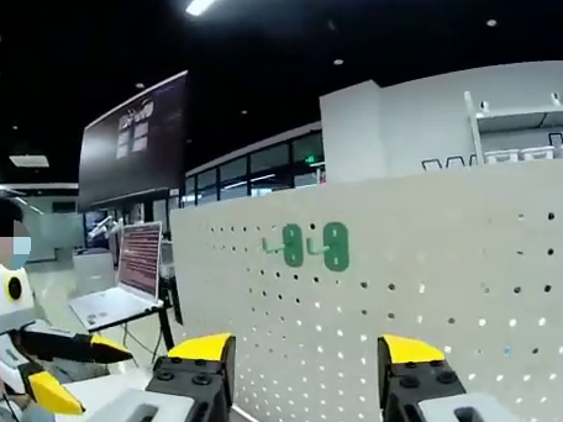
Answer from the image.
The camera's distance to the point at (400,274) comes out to 0.187 meters.
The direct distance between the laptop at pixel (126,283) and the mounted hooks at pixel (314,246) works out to 0.859 meters.
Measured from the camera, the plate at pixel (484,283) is 0.140 meters away.
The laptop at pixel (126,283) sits 0.812 meters from the camera.
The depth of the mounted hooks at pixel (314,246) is 0.245 meters.
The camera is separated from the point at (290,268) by 0.267 meters.
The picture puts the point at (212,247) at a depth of 0.372 meters.
